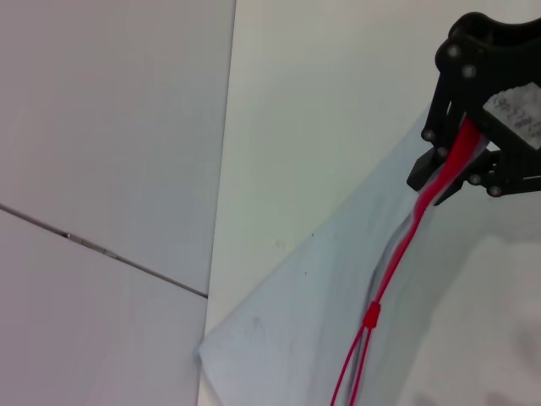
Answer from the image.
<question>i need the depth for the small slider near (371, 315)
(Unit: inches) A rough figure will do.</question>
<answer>~15 in.</answer>
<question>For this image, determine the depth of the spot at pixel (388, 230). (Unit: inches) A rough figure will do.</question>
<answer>~16 in.</answer>
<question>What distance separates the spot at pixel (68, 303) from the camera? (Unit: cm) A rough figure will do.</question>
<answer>~35 cm.</answer>
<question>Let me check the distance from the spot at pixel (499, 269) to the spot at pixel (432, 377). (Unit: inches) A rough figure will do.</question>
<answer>~3 in.</answer>
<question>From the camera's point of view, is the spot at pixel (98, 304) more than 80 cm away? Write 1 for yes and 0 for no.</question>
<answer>0</answer>
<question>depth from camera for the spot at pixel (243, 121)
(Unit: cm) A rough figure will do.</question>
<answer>~55 cm.</answer>
